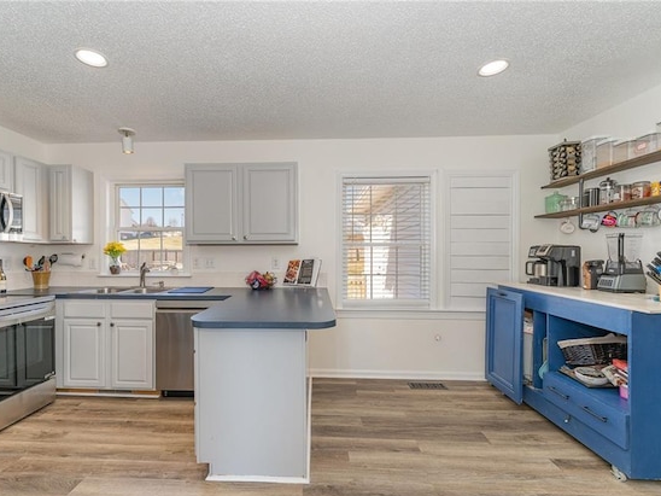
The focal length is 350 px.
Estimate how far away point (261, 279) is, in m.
3.275
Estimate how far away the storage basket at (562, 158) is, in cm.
293.9
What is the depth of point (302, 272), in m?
3.338
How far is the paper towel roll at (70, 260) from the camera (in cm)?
355.7
